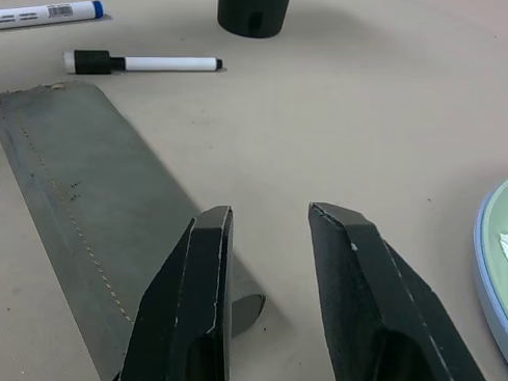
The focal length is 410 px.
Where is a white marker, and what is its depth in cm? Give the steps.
Location: (78, 61)
Edge pixels: (64, 62), (221, 62)
Size in the image = 221 − 64 = 157 px
Physical size ≈ 10.4 cm
Distance = focal length × physical size / size in the image = 410 × 10.4 / 157 = 27.2 cm
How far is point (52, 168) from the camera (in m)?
0.176
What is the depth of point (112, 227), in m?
0.147
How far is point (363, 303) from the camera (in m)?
0.066
